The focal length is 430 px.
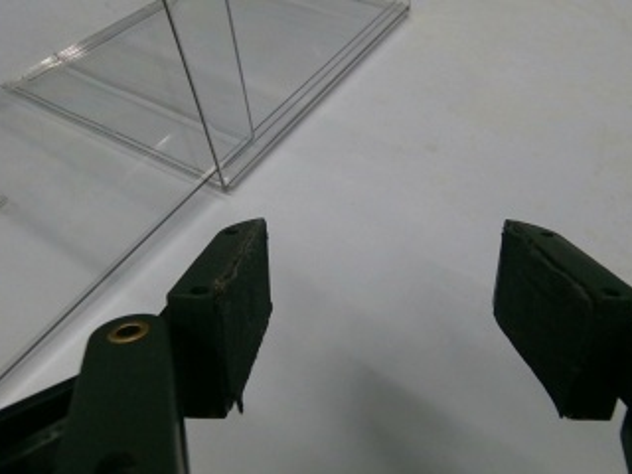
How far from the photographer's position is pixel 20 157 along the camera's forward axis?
0.21 meters

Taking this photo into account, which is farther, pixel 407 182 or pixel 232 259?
pixel 407 182

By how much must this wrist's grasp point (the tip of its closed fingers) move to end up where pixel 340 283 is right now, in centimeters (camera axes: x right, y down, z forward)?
(-0.8, 1.1, 4.8)

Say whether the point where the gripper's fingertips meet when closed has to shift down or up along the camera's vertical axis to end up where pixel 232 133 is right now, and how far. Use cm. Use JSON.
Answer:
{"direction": "up", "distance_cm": 5.7}

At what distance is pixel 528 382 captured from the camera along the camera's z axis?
0.13 m

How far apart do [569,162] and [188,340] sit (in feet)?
0.62

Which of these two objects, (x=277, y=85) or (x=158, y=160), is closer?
(x=158, y=160)

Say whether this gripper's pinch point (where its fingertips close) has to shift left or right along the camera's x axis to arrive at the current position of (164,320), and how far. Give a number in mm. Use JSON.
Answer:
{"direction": "left", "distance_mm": 42}

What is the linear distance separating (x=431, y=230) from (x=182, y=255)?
9.9cm

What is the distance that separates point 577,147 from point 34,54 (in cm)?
28.5

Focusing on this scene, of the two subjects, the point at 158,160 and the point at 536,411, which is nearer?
the point at 536,411

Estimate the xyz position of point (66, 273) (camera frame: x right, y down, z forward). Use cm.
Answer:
(-9.4, 1.4, 16.9)

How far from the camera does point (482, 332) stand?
14.4 cm

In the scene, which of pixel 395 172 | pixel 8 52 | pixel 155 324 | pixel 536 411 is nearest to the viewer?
pixel 155 324

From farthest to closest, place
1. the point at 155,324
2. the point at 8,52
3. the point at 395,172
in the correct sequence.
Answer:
1. the point at 8,52
2. the point at 395,172
3. the point at 155,324

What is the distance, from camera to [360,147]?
0.668 feet

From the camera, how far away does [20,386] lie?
144 millimetres

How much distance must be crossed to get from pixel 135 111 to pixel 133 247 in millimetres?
89

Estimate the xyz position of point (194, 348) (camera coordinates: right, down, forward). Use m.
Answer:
(-0.020, 0.019, 0.073)

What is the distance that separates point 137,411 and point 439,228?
0.14m

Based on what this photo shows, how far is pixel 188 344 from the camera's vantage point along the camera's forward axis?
7.3 centimetres

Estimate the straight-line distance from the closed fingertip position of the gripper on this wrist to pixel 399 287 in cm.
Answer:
4.9

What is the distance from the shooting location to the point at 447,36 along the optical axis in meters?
0.26

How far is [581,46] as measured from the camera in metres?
0.25

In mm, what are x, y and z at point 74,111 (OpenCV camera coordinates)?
(-124, -65, 230)

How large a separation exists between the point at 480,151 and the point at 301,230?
95 mm

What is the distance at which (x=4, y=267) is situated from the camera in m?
0.17
